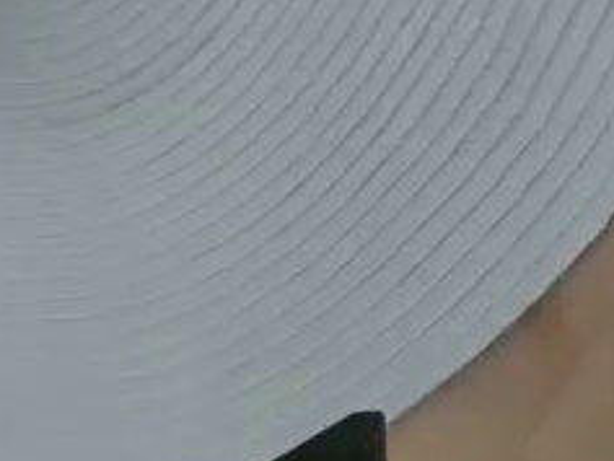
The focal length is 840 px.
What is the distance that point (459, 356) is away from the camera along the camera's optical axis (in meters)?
0.174

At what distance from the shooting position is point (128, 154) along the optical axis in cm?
23.4

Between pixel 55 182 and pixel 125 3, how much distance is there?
5.2 cm

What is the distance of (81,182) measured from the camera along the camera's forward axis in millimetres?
244

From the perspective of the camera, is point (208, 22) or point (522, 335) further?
point (208, 22)

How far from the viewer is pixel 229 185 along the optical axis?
0.213 metres

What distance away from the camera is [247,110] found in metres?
0.210

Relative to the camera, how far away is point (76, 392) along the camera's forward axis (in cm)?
24.4

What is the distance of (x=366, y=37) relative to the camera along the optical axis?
0.625 feet

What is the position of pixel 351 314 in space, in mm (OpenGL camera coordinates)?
(10, -19, -191)

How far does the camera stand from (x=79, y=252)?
0.800 feet

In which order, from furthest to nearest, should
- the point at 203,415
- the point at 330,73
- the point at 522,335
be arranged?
the point at 203,415 > the point at 330,73 > the point at 522,335

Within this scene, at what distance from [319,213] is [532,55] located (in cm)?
6.1

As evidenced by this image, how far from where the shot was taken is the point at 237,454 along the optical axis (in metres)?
0.211

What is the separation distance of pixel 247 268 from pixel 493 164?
68 mm

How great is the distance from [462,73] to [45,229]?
0.434 ft

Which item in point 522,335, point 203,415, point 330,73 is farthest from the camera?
point 203,415

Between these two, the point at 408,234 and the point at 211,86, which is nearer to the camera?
the point at 408,234

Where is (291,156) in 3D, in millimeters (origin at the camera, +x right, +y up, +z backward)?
(-3, 17, -202)

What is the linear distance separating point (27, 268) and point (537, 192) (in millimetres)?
154

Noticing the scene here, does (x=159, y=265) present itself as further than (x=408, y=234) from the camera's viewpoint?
Yes

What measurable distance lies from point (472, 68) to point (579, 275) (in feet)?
0.159

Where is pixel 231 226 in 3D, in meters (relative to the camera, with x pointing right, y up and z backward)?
(-0.017, 0.001, -0.212)
